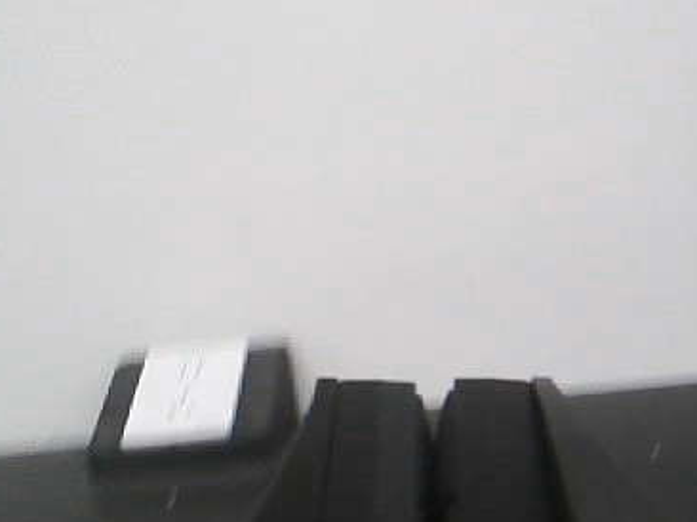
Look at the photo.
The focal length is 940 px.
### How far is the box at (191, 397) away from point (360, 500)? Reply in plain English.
Around 27.5 inches.

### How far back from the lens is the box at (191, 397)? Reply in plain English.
About 30.6 inches.

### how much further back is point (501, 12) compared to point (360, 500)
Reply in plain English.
Something like 24.7 inches.

